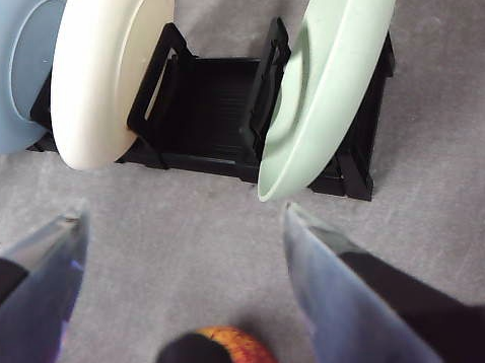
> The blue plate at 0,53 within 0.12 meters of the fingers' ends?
No.
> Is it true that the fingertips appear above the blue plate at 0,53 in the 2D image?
No.
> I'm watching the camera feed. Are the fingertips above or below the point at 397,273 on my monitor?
Above.
